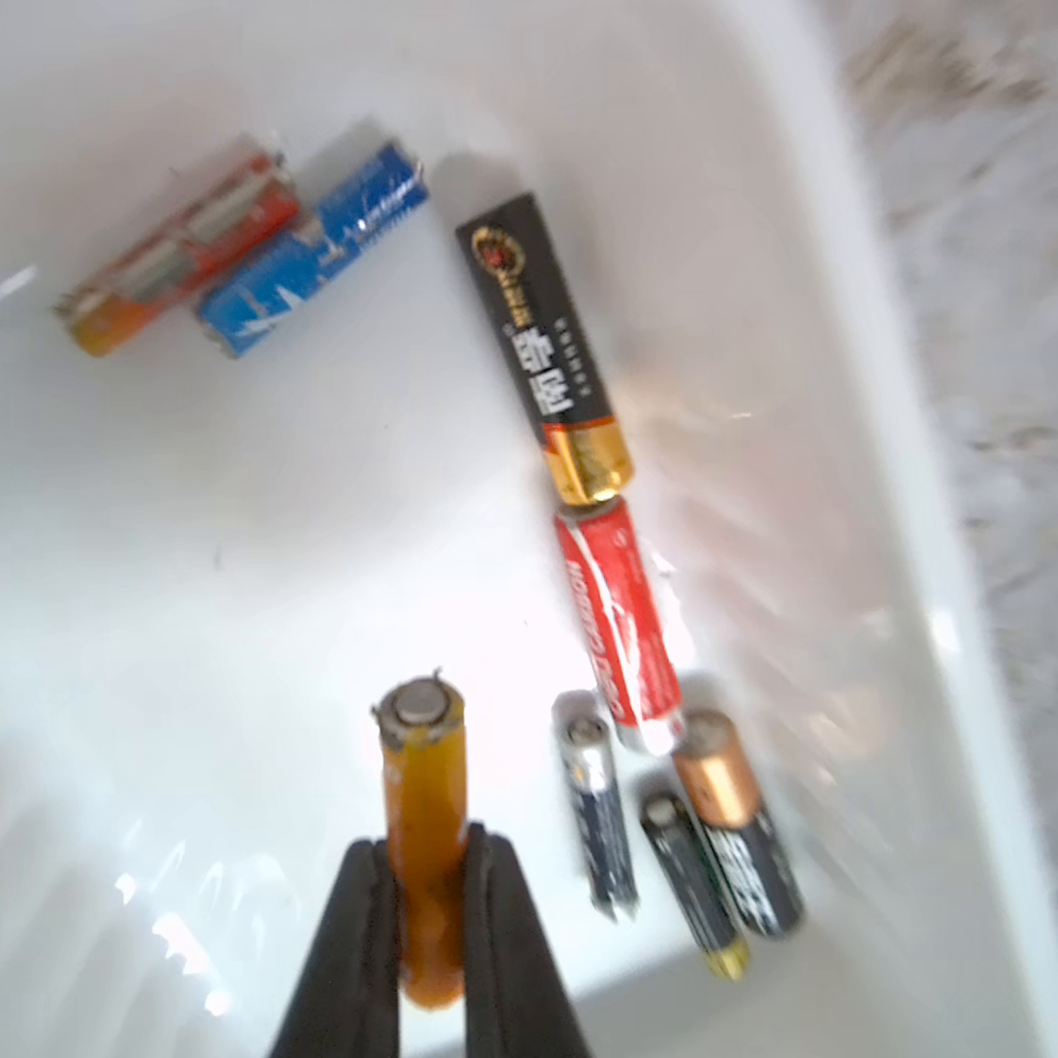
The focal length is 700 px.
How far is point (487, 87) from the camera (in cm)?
11.7
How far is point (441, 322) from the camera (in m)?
0.125
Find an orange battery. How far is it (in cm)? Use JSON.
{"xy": [418, 715], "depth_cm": 8.5}
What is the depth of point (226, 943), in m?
0.161
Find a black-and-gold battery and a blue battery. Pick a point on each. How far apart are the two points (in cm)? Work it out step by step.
Black-and-gold battery: at (709, 758), depth: about 14.2 cm
Blue battery: at (293, 264), depth: about 11.5 cm
Offset in the image plane: about 11.7 cm
Depth offset = 14.2 - 11.5 = 2.7 cm
Distance = sqrt(offset in the image plane^2 + depth offset^2) = sqrt(11.7^2 + 2.7^2) = 12.0 cm
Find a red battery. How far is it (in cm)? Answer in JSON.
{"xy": [599, 537], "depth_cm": 12.7}
